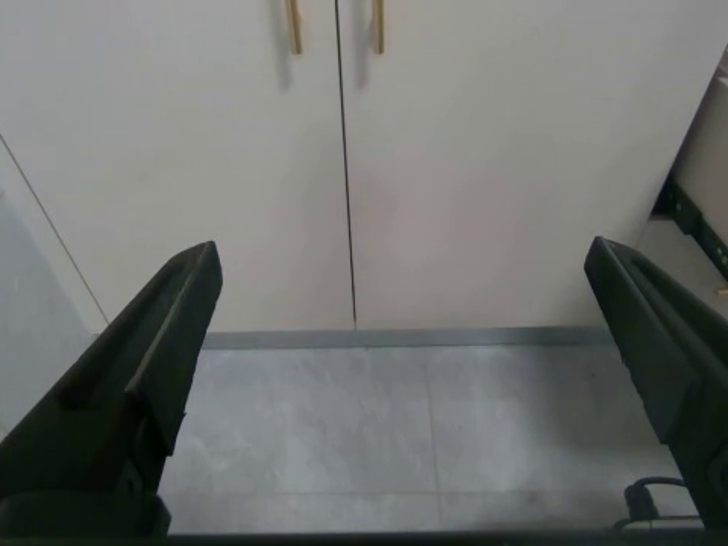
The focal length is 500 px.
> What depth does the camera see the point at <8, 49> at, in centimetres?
48.4 cm
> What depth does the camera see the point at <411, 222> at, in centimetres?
65.0 cm
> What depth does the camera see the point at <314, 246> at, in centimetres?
67.5 cm
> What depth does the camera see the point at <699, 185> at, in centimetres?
57.0 cm
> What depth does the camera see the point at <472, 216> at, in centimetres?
64.6 cm
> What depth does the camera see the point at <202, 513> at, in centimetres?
69.6 cm
